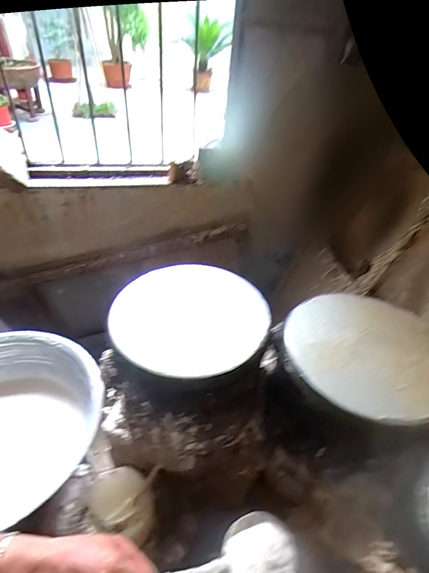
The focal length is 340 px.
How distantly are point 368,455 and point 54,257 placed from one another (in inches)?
63.45

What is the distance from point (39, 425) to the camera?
0.942 m

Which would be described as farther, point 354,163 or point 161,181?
point 161,181

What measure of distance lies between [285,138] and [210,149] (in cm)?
30.2

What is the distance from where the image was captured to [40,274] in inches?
60.12

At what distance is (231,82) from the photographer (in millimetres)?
1156

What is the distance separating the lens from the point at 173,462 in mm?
891

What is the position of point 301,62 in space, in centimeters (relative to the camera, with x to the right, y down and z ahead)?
(27.0, -69.8, 104.9)

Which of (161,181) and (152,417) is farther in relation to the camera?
(161,181)

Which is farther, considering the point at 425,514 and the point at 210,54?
the point at 210,54

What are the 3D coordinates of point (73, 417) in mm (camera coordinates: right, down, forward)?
(-397, 369, 948)

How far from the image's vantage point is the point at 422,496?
1.839 feet

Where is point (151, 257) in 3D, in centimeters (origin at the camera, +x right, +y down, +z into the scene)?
(-28.6, -13.2, 152.4)

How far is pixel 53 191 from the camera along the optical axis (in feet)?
4.604

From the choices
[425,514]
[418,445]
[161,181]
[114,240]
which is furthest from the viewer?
[114,240]

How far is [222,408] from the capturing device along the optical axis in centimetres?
77.4

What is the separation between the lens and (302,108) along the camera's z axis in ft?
3.853

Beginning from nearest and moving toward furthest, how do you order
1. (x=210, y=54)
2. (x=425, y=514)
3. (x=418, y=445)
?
(x=425, y=514)
(x=418, y=445)
(x=210, y=54)

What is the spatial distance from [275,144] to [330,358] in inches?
35.30

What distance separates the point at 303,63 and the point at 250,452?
1.194 metres

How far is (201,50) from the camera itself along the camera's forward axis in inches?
48.41

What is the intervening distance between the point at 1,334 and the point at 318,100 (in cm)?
128.0

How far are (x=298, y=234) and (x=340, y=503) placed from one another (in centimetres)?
101.3
